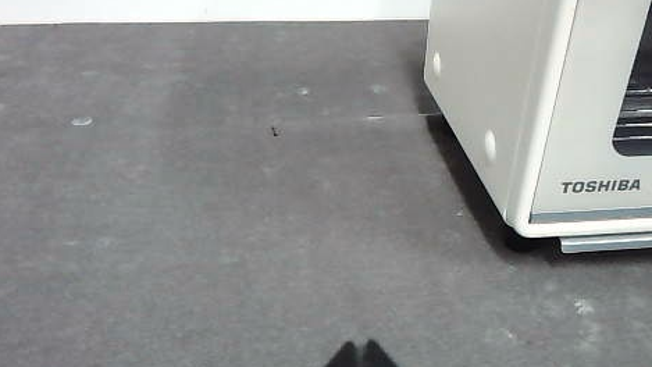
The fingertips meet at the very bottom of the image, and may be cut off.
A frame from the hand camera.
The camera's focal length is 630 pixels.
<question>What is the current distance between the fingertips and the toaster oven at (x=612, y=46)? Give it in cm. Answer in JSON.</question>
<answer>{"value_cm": 20.5}</answer>
